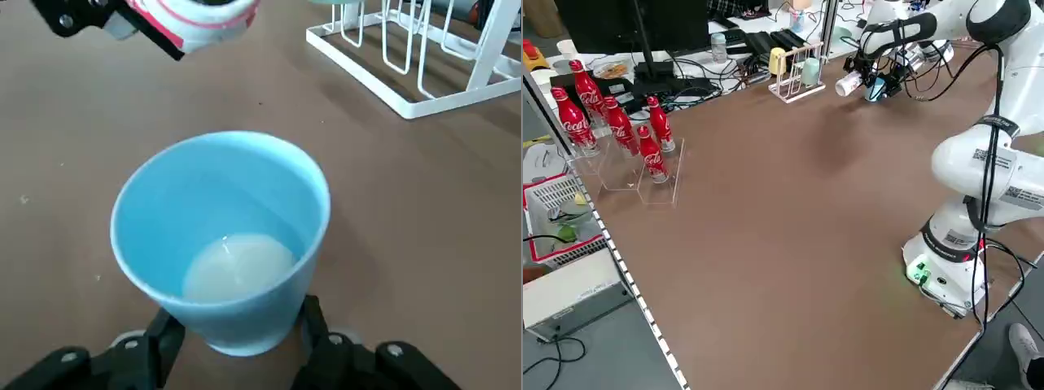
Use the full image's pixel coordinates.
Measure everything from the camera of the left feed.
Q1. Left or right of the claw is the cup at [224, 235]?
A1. left

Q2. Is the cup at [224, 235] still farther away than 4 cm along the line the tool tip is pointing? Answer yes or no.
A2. no

